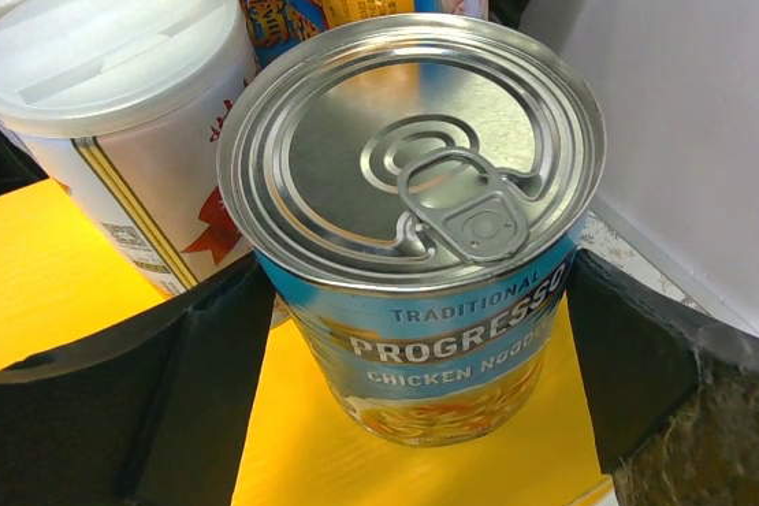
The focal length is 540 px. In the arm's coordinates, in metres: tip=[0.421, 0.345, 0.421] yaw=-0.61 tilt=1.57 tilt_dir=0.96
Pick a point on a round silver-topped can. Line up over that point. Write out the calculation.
Round silver-topped can: at (412, 159)
Spot straight below the gripper: (422, 259)
Gap right in the picture ≈ 0.001 m
Gap up in the picture ≈ -0.003 m
Picture right, in the arm's axes = (cos(yaw), sin(yaw)) = (cos(-0.61), sin(-0.61)) = (0.820, -0.573)
Picture up, in the arm's axes = (-sin(yaw), cos(yaw)) = (0.573, 0.820)
Move = gap right × picture right + gap up × picture up = 0.001 × (0.820, -0.573) + (-0.003) × (0.573, 0.820) = (-0.001, -0.003) m
New position = tip + move = (0.421, 0.345) + (-0.001, -0.003) = (0.420, 0.342) m
Length of the move = √((-0.001)² + (-0.003)²) = 0.003 m
Lined up before the move (within 0.02 m)? 0.003 < 0.02, so yes
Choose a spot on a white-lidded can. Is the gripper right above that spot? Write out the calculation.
White-lidded can: at (116, 73)
Spot straight below the gripper: (422, 259)
Gap right in the picture ≈ -0.068 m
Gap up in the picture ≈ 0.019 m
Picture right, in the arm's axes = (cos(yaw), sin(yaw)) = (cos(-0.61), sin(-0.61)) = (0.820, -0.573)
Picture up, in the arm's axes = (-sin(yaw), cos(yaw)) = (0.573, 0.820)
Move = gap right × picture right + gap up × picture up = -0.068 × (0.820, -0.573) + 0.019 × (0.573, 0.820) = (-0.045, 0.055) m
New position = tip + move = (0.421, 0.345) + (-0.045, 0.055) = (0.376, 0.400) m
Length of the move = √((-0.045)² + 0.055²) = 0.071 m
Lined up (within 0.02 m)? 0.071 ≥ 0.02, so no
